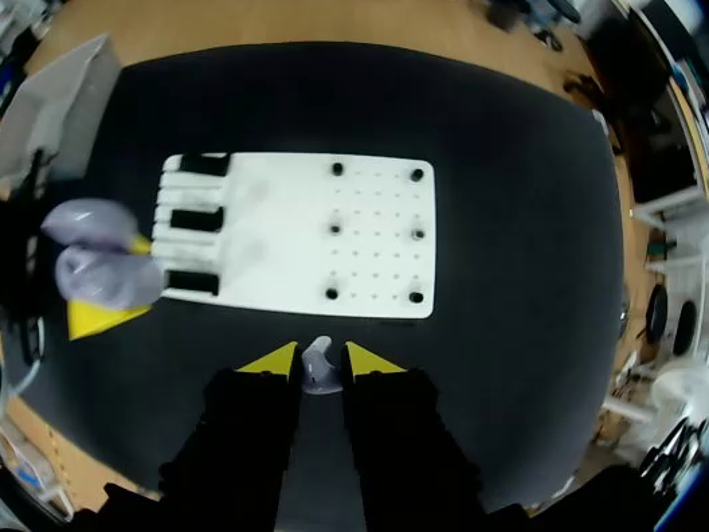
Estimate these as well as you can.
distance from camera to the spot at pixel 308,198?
268 mm
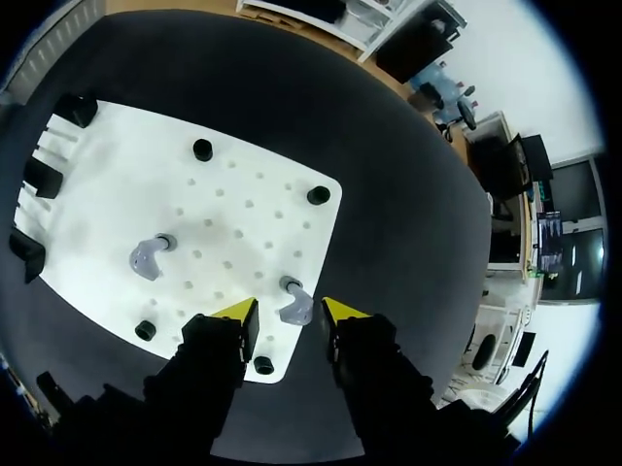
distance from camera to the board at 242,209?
124 mm
